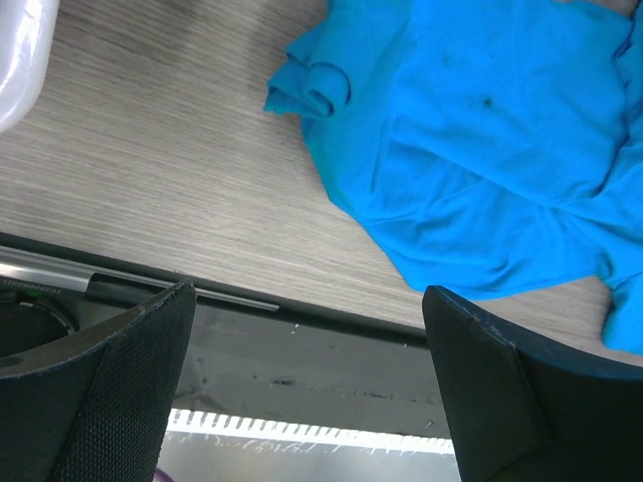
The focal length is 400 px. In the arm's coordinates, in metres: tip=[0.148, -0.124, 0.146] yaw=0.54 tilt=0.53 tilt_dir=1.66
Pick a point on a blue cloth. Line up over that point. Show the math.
Blue cloth: pixel (472, 128)
Where the gripper would land: (265, 194)
Offset right in the image ≈ 0.147 m
Offset up in the image ≈ 0.043 m
Image right, in the arm's axes = (cos(yaw), sin(yaw)) = (cos(0.54), sin(0.54)) = (0.858, 0.514)
Image up, in the arm's axes = (-sin(yaw), cos(yaw)) = (-0.514, 0.858)
Move = offset right · image right + offset up · image up = 0.147 · (0.858, 0.514) + 0.043 · (-0.514, 0.858) = (0.104, 0.112) m
Goal = tip + move = (0.148, -0.124) + (0.104, 0.112) = (0.252, -0.012) m
Distance to move = √(0.104² + 0.112²) = 0.153 m
Lined up before the move (within 0.02 m)? 0.153 ≥ 0.02, so no
